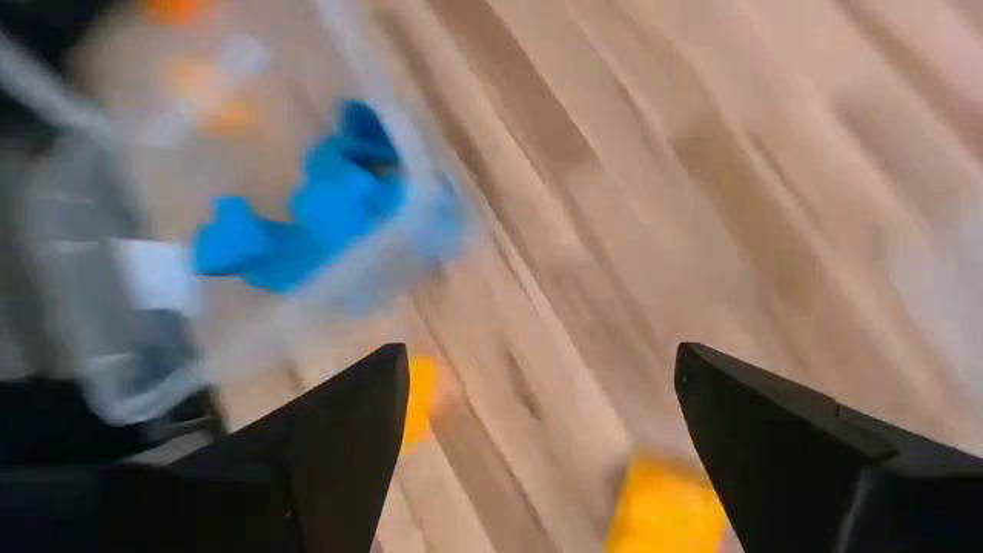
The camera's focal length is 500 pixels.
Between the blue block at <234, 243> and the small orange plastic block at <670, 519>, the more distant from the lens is the blue block.
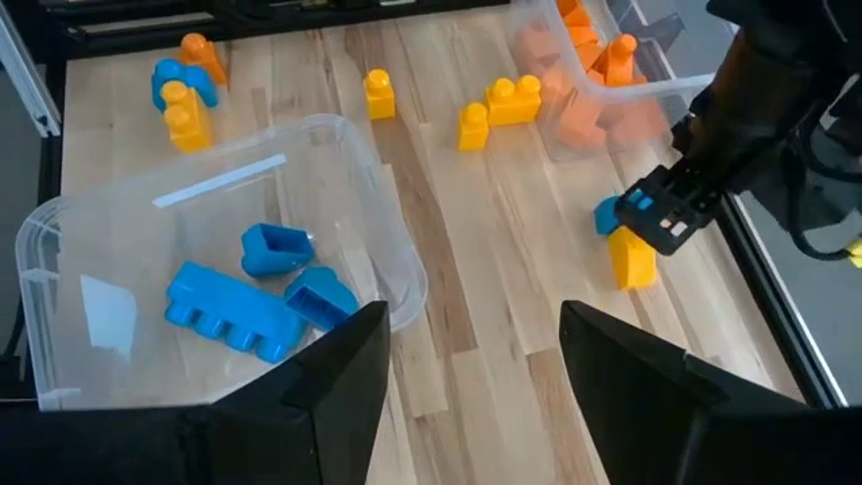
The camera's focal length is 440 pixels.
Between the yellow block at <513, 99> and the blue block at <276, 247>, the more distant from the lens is the yellow block.
